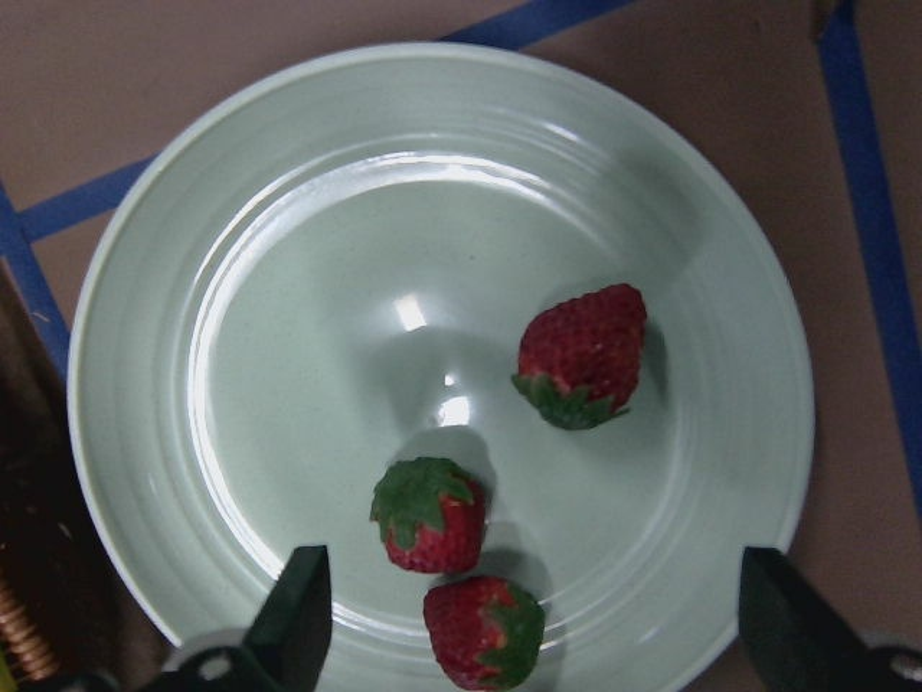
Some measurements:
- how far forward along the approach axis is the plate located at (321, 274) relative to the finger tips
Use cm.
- 4.0 centimetres.
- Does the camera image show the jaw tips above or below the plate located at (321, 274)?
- Below.
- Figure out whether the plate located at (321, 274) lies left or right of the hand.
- Left.
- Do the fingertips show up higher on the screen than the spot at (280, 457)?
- No.
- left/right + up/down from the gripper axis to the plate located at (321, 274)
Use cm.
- 5.4 centimetres to the left, then 7.5 centimetres up.
